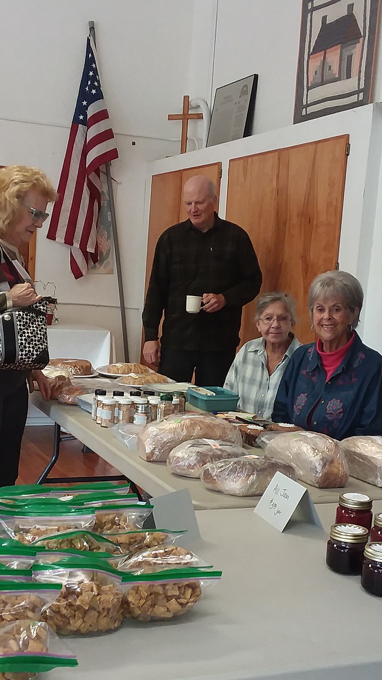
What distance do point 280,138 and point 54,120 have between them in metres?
2.29

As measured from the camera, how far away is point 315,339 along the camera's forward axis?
4.21 metres

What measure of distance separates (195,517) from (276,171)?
3.41 metres

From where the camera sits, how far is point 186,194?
4.29 meters

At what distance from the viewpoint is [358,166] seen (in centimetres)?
383

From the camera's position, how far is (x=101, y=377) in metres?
3.17

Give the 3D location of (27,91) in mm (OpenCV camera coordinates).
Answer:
(-1232, -1874, 6014)

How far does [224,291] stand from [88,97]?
2452 mm

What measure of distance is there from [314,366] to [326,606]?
5.23 feet

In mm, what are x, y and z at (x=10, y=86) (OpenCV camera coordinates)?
(-1350, -1896, 5966)

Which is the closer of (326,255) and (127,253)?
(326,255)

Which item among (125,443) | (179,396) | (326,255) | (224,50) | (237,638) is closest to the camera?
(237,638)

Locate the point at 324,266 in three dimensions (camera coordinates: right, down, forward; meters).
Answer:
(0.70, -0.39, 4.12)

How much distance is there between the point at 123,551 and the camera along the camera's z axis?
113cm

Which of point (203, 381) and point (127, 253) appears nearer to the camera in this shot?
point (203, 381)

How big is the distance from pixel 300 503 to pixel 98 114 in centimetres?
502

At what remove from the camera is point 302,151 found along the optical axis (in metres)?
4.26

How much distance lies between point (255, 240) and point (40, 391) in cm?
218

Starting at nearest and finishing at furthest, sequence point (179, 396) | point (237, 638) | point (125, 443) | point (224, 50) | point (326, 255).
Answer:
1. point (237, 638)
2. point (125, 443)
3. point (179, 396)
4. point (326, 255)
5. point (224, 50)

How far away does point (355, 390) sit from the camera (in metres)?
2.52

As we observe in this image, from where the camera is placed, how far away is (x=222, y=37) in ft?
19.4

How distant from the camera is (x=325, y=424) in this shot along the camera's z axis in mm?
2525

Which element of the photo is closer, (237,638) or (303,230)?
(237,638)
